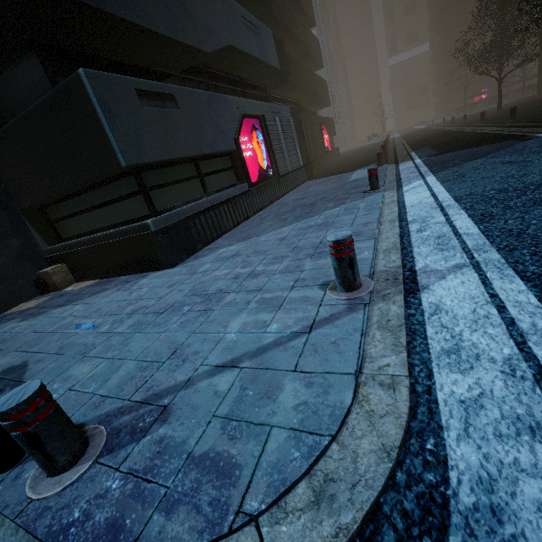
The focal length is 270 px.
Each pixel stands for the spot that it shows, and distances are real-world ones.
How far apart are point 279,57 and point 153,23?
8.59 meters

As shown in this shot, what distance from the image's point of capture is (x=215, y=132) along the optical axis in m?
7.30

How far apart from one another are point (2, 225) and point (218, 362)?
7.33 metres

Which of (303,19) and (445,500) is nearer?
(445,500)

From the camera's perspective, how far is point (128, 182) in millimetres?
5578

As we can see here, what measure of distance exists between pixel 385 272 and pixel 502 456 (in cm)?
188

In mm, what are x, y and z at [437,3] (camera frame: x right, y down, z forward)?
(28362, -45538, 46188)

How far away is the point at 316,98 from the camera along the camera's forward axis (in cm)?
2045

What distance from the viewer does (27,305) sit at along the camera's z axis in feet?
20.1

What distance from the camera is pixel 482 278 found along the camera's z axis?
90.9 inches

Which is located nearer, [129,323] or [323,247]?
[129,323]

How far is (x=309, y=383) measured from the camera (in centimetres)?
173

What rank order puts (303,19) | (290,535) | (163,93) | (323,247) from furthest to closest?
(303,19) > (163,93) > (323,247) > (290,535)

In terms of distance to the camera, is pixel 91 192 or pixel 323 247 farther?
pixel 91 192

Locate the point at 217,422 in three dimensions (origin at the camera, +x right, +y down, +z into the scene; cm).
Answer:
(-33, 93, 166)

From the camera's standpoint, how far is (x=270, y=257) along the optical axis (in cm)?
432

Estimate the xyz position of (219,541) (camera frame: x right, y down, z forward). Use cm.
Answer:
(-21, 113, 113)

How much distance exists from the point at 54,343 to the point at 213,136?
234 inches

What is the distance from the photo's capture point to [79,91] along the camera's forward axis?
4.46 m

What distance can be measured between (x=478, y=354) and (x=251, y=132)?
9365mm

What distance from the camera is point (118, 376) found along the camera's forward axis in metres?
2.43

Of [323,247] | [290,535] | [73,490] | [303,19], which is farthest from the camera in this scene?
[303,19]

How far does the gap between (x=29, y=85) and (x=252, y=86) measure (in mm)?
9613
